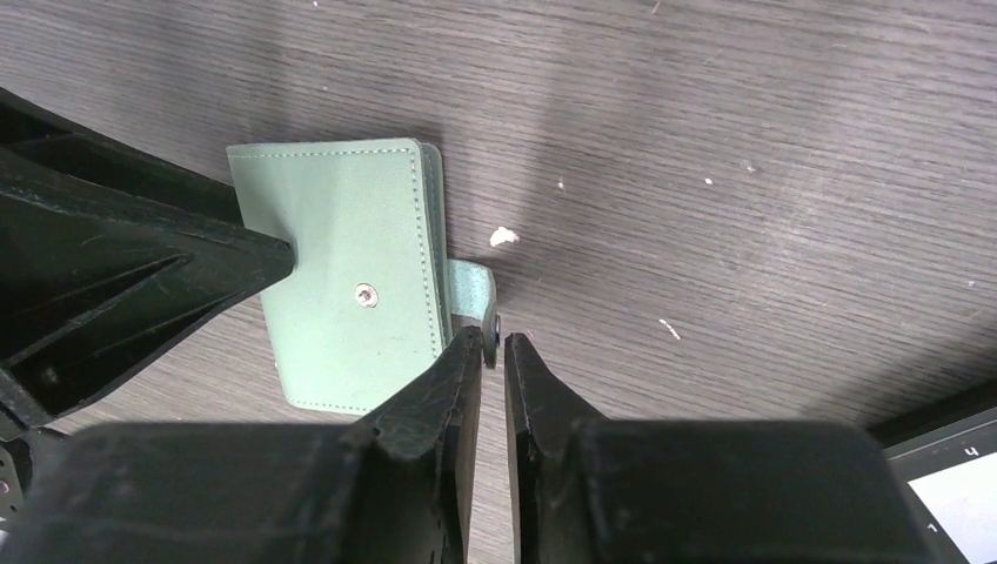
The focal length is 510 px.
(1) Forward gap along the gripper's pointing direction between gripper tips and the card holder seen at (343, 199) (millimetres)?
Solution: 46
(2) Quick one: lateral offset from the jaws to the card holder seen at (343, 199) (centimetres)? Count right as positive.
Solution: -4.9
